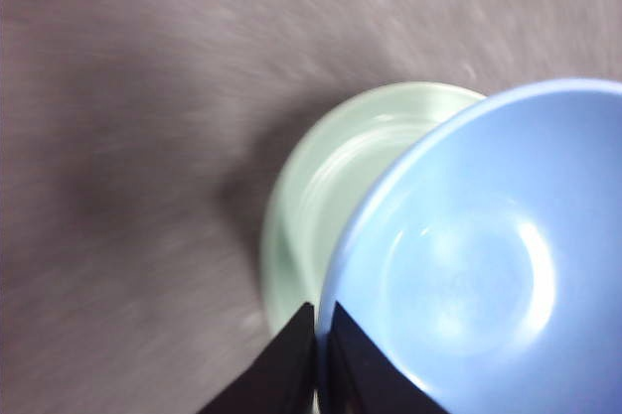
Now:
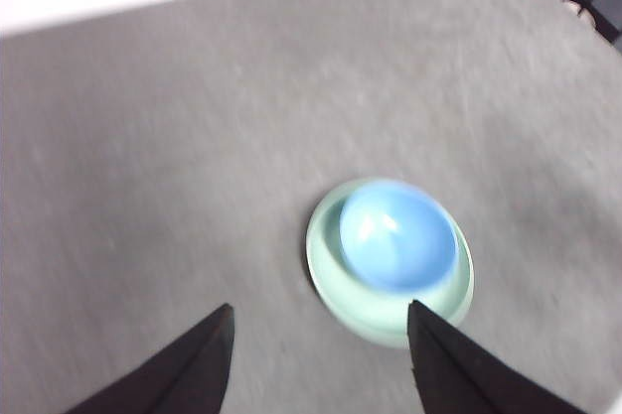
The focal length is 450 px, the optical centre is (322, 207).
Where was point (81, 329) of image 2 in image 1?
out of view
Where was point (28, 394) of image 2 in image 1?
out of view
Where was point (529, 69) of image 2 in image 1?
out of view
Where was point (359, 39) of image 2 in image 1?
out of view
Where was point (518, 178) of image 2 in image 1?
out of view
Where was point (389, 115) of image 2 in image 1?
out of view
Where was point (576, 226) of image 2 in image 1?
out of view
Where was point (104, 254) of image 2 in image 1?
out of view
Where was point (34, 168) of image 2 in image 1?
out of view
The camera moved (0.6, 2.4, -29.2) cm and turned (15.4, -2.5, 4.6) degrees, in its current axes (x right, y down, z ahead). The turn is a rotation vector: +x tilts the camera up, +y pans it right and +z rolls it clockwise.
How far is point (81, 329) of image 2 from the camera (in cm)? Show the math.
In image 1: out of view, so can't triangulate
Estimated depth ≈ 43.8 cm
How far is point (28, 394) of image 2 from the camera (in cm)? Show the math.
In image 1: out of view, so can't triangulate
Estimated depth ≈ 40.3 cm
